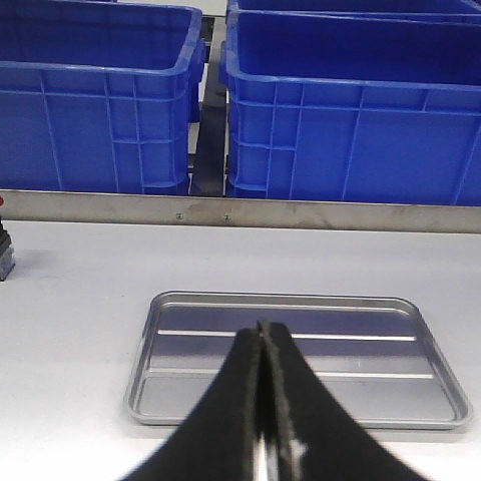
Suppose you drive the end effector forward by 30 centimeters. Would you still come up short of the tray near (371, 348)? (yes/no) no
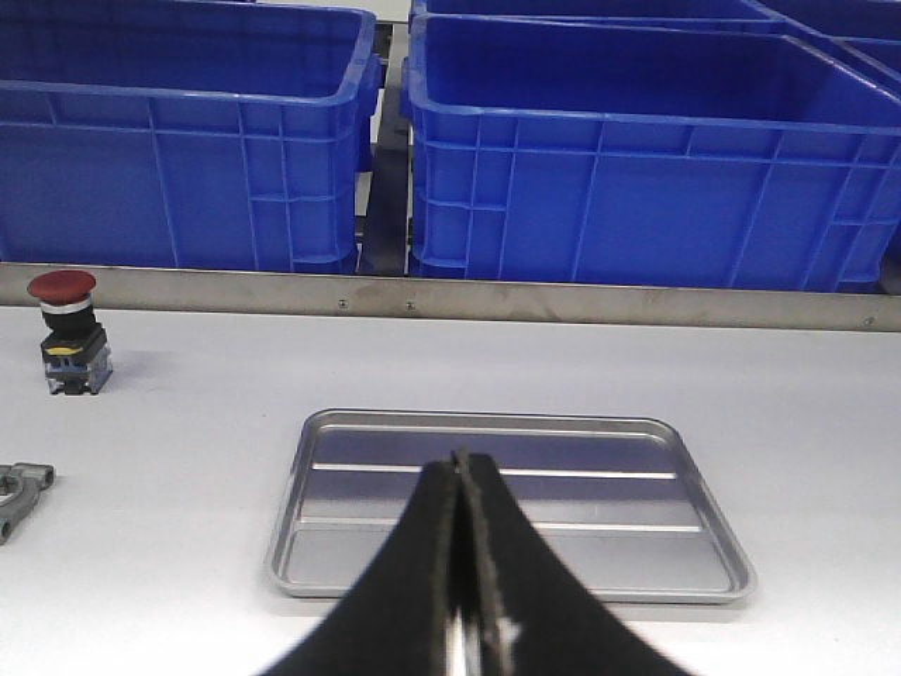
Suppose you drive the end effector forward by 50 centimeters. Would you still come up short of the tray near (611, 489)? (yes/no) no
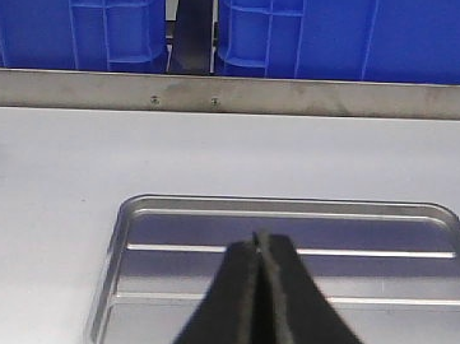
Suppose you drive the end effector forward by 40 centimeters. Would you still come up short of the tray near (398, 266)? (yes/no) no
